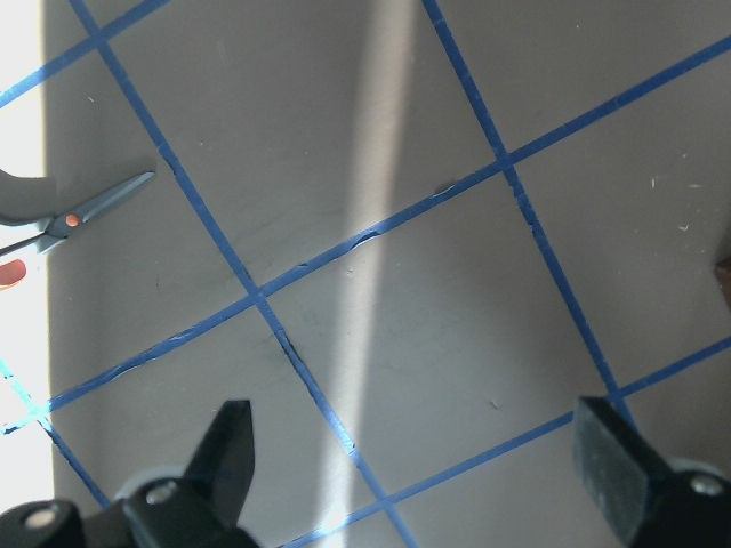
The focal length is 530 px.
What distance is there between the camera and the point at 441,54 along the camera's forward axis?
16.26 inches

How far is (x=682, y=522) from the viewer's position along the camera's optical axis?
0.091 meters

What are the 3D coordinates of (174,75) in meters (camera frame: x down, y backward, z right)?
(-0.154, -0.417, -0.157)

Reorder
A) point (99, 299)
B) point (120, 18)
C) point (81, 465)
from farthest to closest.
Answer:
point (81, 465), point (99, 299), point (120, 18)

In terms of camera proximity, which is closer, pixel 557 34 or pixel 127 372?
pixel 557 34

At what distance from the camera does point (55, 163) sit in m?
0.433

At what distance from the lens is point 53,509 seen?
9.1 centimetres

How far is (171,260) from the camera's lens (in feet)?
1.483

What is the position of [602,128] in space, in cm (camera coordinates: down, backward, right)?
(-11.5, -42.7, 18.2)

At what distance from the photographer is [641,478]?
0.338 ft

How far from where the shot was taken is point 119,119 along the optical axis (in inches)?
16.72

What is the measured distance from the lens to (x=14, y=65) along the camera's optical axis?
41.5 cm

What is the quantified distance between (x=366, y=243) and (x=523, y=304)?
146mm

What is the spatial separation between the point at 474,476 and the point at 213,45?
43.8 cm

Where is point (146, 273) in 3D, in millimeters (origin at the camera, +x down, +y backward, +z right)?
(1, -454, -194)

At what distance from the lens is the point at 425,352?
0.473 m

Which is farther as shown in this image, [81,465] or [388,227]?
[81,465]

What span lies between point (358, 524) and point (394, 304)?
0.741 feet

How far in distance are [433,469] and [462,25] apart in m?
0.386

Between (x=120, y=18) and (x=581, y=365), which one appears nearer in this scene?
(x=120, y=18)

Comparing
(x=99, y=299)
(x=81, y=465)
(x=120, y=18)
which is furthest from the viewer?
(x=81, y=465)

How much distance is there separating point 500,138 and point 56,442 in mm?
483

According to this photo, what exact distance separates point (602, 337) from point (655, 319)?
0.047 metres
